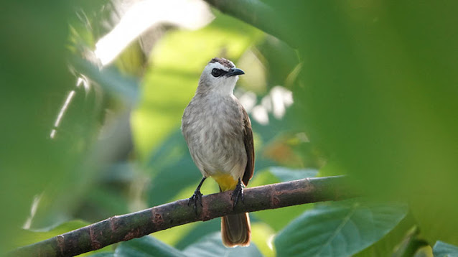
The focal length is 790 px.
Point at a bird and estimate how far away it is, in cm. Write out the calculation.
Location: (221, 142)
Endpoints: (211, 60), (234, 245)
Span in the image = √((234 - 211)² + (245 - 60)²) = 186 px
Real span ≈ 18.0 cm
Depth = focal length · real span / span in the image = 790 · 18.0 / 186 = 76.5 cm
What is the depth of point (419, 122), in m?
0.295
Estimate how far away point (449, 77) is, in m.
0.293
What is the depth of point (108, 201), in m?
0.932
